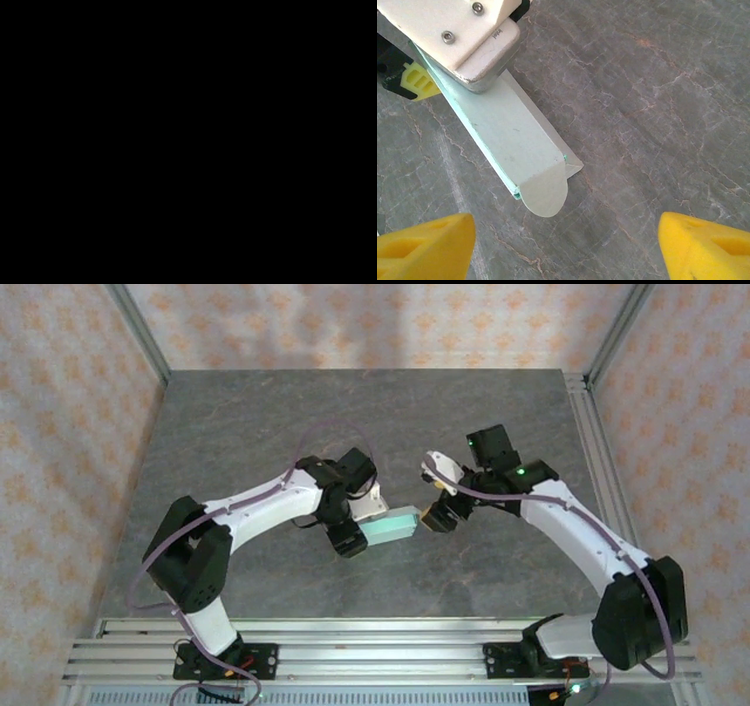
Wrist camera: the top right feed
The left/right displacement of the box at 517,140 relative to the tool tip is 1.1 inches to the left.
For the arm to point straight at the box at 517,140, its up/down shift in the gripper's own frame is 0.5 inches up.
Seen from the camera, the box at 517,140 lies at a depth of 5.1 inches.
